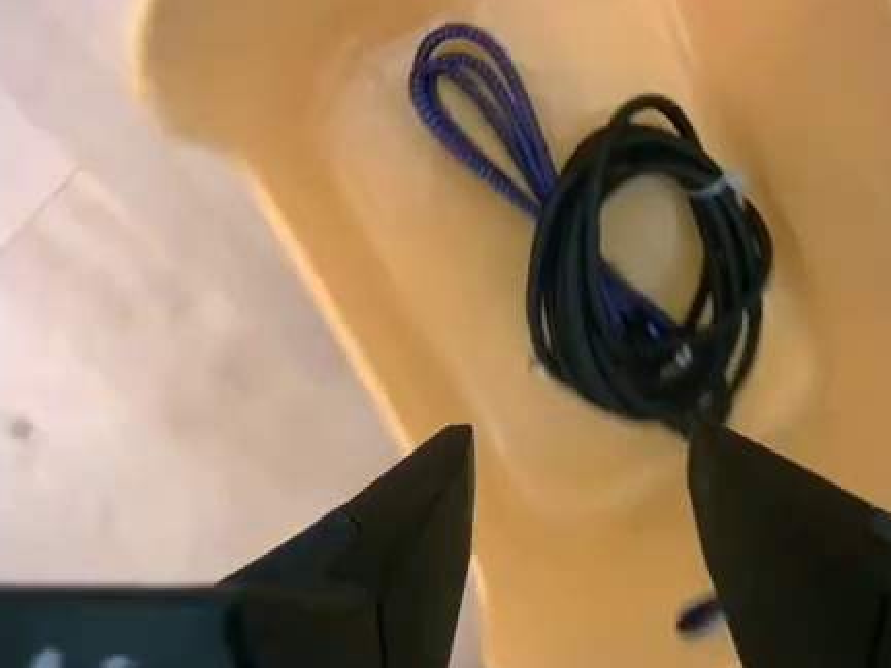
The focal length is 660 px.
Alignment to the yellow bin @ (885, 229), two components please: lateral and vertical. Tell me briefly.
Move 0.083 m right and 0.022 m up to align with the yellow bin @ (885, 229).

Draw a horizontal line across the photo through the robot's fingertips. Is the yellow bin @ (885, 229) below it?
No.

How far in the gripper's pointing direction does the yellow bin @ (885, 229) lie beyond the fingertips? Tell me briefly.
About 0.067 m, forward only.

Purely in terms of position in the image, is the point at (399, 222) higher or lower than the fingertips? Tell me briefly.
In the image, the point at (399, 222) appears higher than the fingertips.

